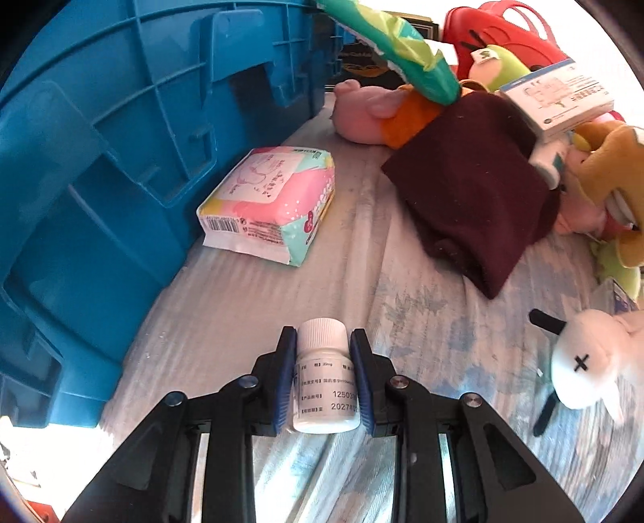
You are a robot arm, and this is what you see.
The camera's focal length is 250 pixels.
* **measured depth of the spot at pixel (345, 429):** 90 millimetres
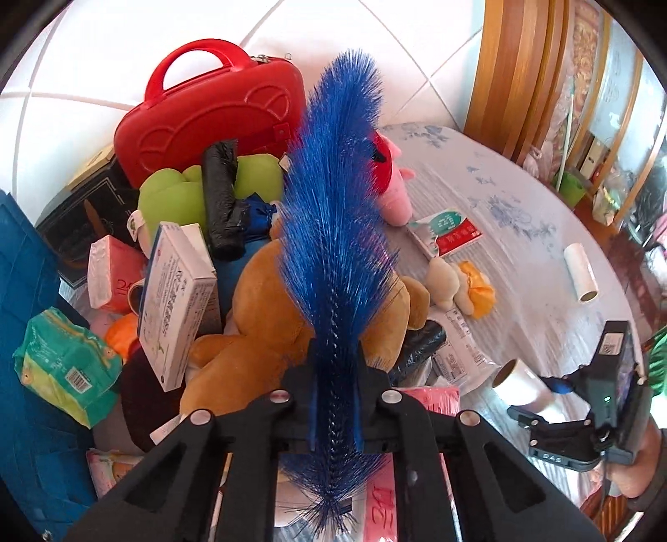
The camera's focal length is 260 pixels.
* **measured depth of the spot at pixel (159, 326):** 161 millimetres
